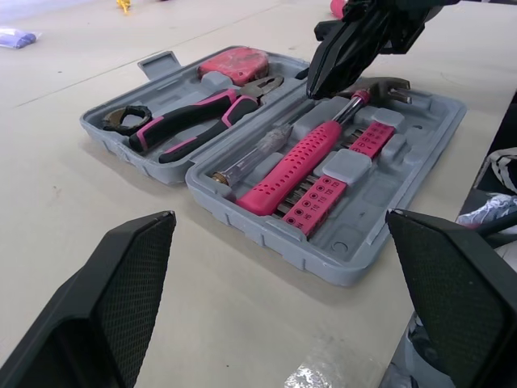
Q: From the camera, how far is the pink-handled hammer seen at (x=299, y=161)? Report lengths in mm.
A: 198 mm
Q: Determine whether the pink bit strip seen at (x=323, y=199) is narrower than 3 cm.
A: yes
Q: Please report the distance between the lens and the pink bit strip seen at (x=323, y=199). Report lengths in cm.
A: 17.8 cm
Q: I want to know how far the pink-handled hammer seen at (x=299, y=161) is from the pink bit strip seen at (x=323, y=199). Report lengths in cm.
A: 3.2 cm
